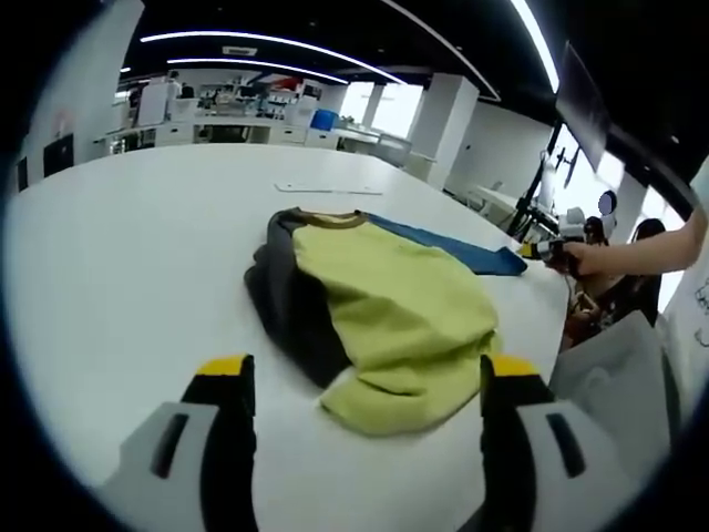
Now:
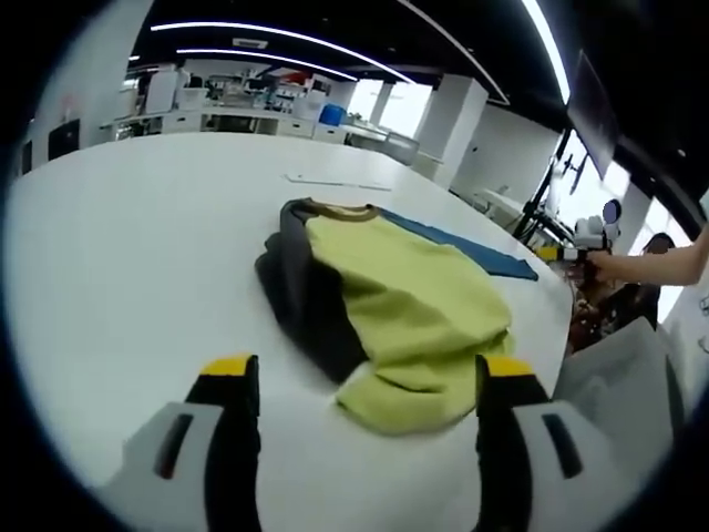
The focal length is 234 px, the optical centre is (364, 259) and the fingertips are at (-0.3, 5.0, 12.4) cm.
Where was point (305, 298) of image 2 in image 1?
[289, 308]
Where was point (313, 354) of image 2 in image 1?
[298, 361]
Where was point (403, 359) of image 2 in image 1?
[386, 363]
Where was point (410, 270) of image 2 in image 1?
[394, 276]
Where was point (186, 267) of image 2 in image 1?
[180, 280]
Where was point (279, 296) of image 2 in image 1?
[266, 306]
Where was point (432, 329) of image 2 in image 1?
[415, 333]
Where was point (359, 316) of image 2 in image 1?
[343, 322]
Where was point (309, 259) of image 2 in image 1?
[294, 270]
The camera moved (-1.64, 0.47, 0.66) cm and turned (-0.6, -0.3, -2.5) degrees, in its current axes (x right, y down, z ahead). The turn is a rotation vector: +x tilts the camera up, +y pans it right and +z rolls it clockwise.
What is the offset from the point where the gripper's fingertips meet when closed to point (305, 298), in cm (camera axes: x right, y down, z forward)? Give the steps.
Match in image 1: (289, 308)
Lens distortion: too large to triangulate
Estimated depth ~ 18.0 cm
Right of the camera ~ -4.7 cm
Down from the camera ~ 3.1 cm
Offset = (right, down, depth) - fingertips = (-4.7, 3.1, 18.0) - (-0.3, 5.0, 12.4) = (-4.4, -1.9, 5.6) cm
Between the fingers? no
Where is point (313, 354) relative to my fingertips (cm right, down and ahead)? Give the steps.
Match in image 1: (298, 361)
Lens distortion: too large to triangulate
Estimated depth ~ 17.1 cm
Right of the camera ~ -4.1 cm
Down from the camera ~ 7.5 cm
Offset = (right, down, depth) - fingertips = (-4.1, 7.5, 17.1) - (-0.3, 5.0, 12.4) = (-3.8, 2.5, 4.7) cm
Between the fingers? no
